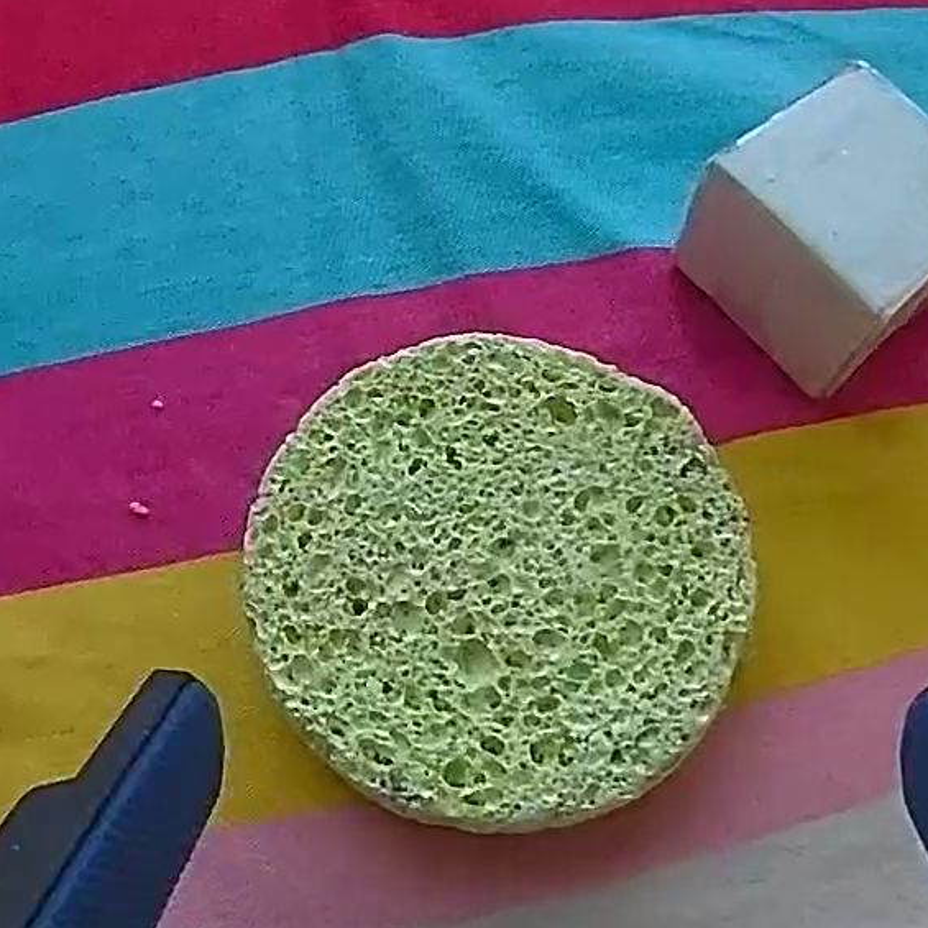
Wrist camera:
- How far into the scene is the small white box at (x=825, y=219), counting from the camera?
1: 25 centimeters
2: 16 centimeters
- 2
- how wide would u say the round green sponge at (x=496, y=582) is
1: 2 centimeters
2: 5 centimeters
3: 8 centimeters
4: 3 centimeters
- 3
